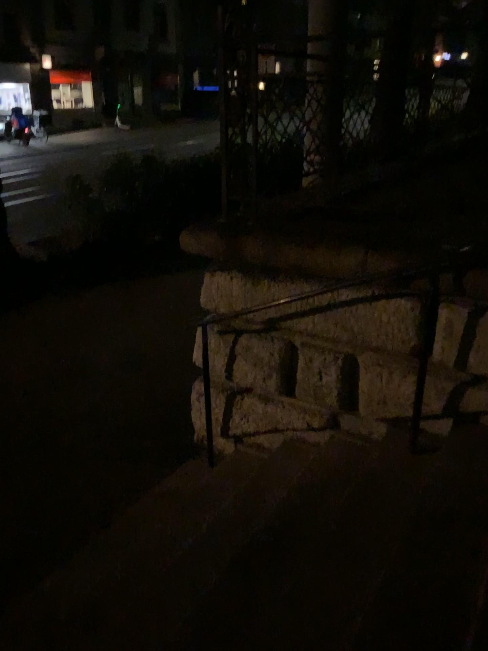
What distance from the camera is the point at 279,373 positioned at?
11.1 ft

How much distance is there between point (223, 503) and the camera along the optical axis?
298 cm

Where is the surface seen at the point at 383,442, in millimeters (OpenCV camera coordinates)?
(788, 694, 3020)

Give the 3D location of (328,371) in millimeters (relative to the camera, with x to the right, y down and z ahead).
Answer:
(501, 312, 3184)

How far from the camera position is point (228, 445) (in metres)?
3.76

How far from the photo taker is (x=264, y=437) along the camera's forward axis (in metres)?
3.56

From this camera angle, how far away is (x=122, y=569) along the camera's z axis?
8.81 ft

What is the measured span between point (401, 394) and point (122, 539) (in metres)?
1.74

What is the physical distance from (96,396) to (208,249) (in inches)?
74.0

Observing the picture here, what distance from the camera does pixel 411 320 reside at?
282 centimetres

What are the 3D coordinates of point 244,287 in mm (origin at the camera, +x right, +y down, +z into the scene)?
(6, -190, 3316)

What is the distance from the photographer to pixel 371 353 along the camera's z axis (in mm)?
3004

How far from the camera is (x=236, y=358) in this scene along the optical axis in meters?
3.49

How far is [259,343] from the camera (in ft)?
11.1
